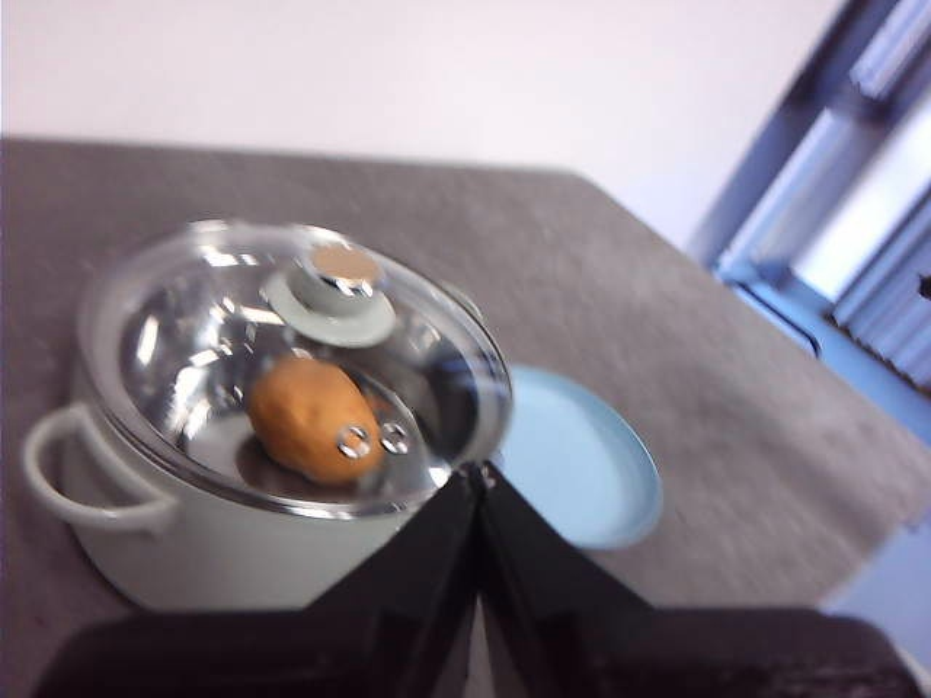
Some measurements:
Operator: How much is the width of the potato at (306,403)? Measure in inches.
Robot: 2.6
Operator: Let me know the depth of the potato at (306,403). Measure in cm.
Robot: 39.3
